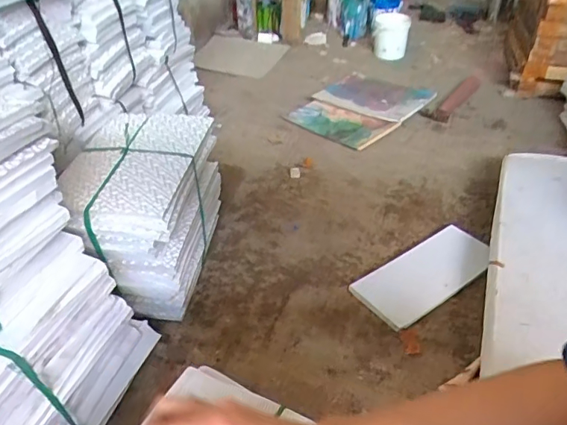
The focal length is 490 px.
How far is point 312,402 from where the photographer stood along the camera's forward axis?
69.3 cm

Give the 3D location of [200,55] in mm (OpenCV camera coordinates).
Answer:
(-323, -609, 1888)

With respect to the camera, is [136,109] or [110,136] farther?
[136,109]

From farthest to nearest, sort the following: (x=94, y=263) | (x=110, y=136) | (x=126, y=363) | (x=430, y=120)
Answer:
1. (x=430, y=120)
2. (x=110, y=136)
3. (x=126, y=363)
4. (x=94, y=263)

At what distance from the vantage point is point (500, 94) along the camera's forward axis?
158.0 centimetres

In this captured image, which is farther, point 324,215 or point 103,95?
point 324,215

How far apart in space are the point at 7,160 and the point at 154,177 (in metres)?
0.252

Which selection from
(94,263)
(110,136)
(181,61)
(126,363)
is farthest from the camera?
(181,61)

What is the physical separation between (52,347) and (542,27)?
1.457 m

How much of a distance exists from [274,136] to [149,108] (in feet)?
1.179

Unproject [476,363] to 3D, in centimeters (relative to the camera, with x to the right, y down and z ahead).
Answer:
(28.0, 21.9, 70.5)

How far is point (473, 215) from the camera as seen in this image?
998 mm

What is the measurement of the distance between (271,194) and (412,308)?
0.426 m

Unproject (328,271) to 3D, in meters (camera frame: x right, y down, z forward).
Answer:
(0.083, 0.109, 0.893)

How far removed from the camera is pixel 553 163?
103.5 centimetres

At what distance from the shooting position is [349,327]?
0.795m

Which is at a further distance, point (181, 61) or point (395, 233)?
point (181, 61)

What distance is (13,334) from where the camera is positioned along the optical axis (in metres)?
0.516

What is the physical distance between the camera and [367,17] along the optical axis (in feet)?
6.117

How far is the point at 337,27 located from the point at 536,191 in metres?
1.218

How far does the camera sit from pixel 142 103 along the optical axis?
103.5 cm

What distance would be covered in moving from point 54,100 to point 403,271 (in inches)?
25.61

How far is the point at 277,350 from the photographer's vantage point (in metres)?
0.772
